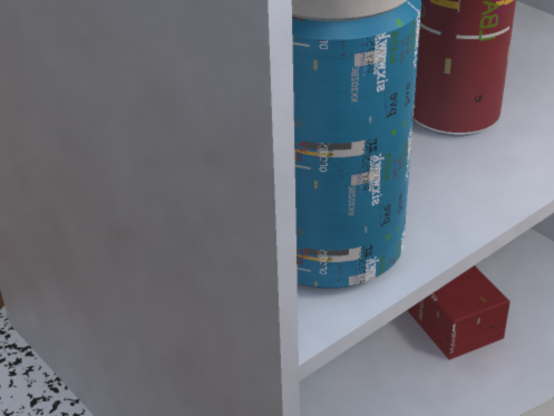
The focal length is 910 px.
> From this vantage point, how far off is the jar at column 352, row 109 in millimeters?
around 345 mm
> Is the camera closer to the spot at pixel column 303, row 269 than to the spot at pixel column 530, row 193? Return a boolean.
true
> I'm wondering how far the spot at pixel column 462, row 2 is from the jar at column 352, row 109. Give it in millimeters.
around 142 mm
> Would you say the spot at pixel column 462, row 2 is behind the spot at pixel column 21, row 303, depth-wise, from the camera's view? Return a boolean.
false
